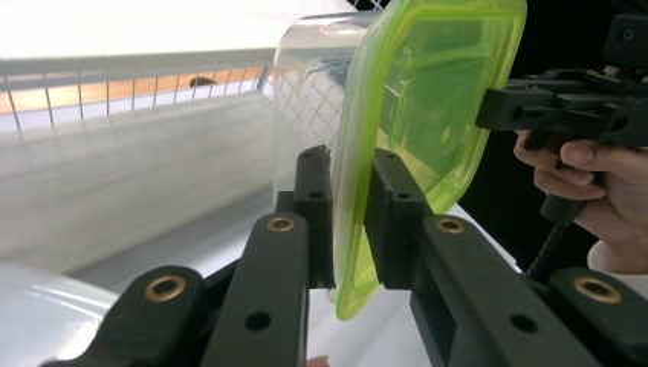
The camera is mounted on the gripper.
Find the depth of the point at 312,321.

About 33.4 cm from the camera.

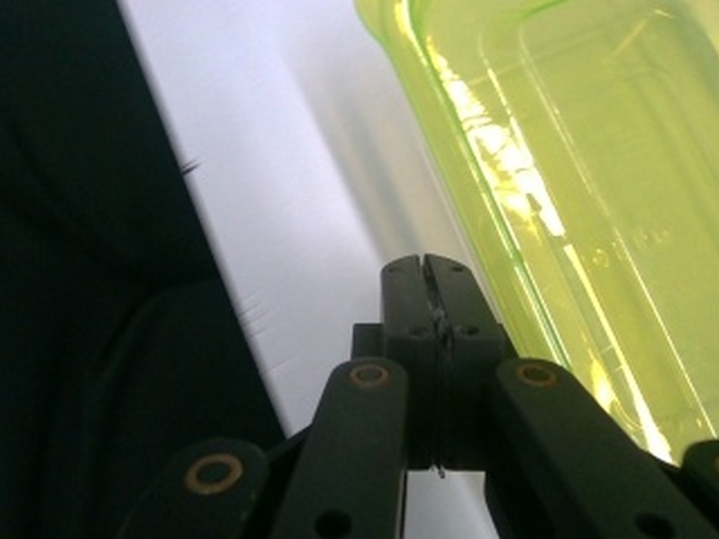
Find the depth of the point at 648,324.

About 13.4 cm from the camera.

